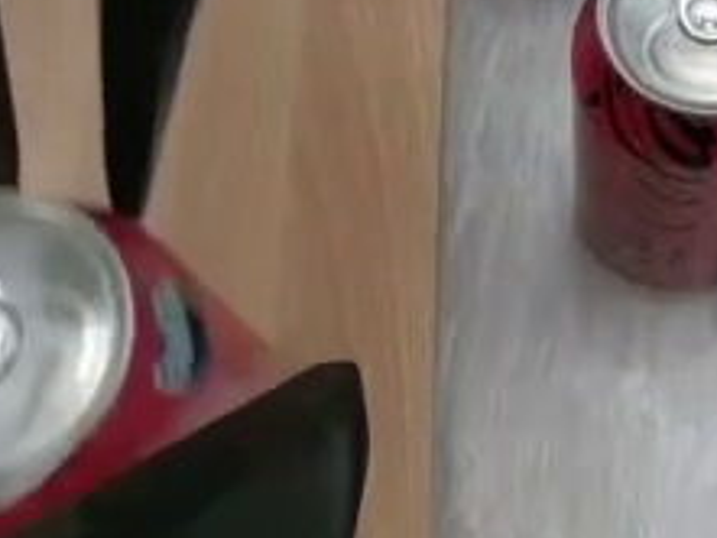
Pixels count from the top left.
Input: Given 20 cm, is the desk at column 647, row 471 nearer the camera than that?
a: Yes b: No
Output: b
Input: Given 54 cm, is the surface at column 708, row 432 nearer the camera than that?
a: No b: Yes
Output: b
Input: Given 20 cm, is the surface at column 218, row 290 nearer the camera than that?
a: No b: Yes
Output: a
Input: Given 40 cm, is the surface at column 92, row 400 nearer the camera than that?
a: Yes b: No
Output: a
Input: Given 50 cm, is the surface at column 248, row 21 nearer the camera than that?
a: Yes b: No
Output: a
